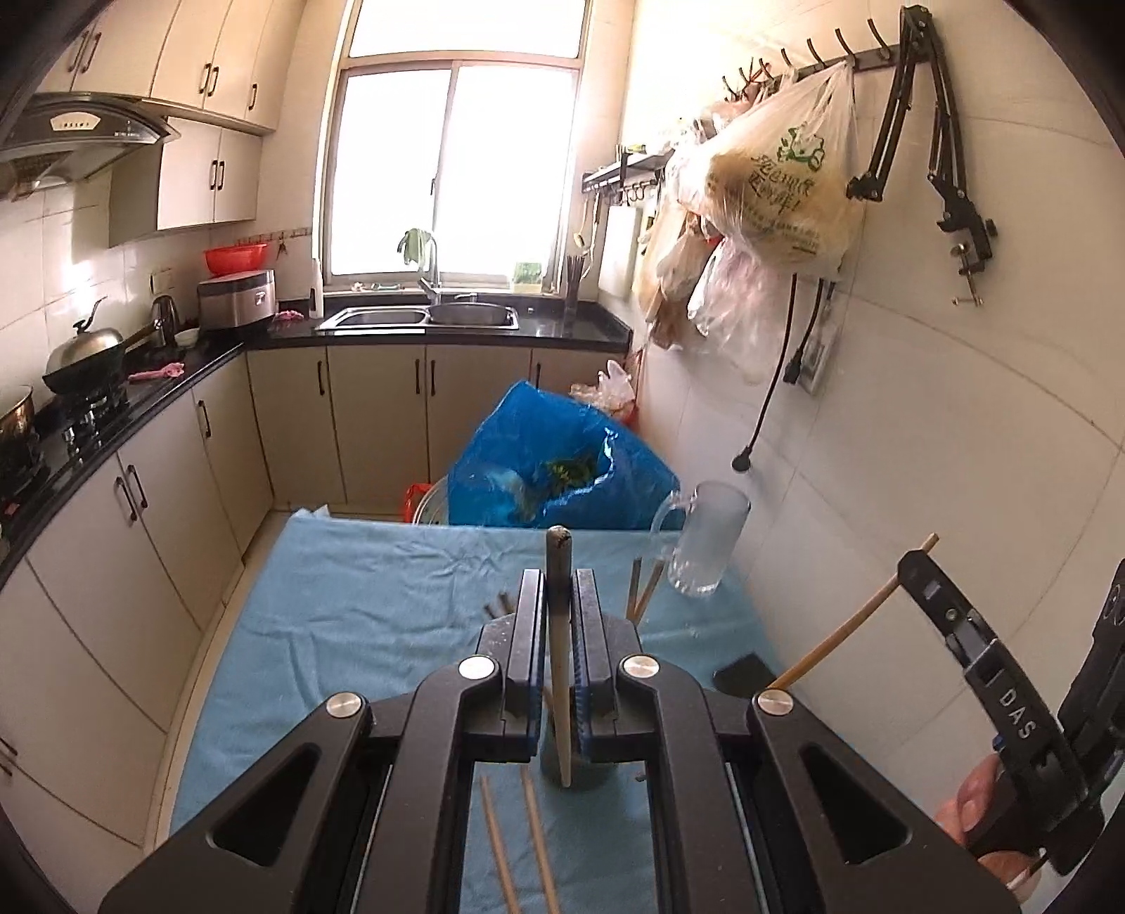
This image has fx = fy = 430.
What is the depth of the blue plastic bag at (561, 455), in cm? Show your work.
Real span ≈ 39.9 cm
Edge pixels: (463, 452), (659, 458)
Span in the image = √((659 - 463)² + (458 - 452)²) = 196 px
Distance = focal length × real span / span in the image = 430 × 39.9 / 196 = 87.5 cm
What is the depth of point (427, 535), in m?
0.625
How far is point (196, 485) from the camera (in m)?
1.001
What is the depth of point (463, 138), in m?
1.494
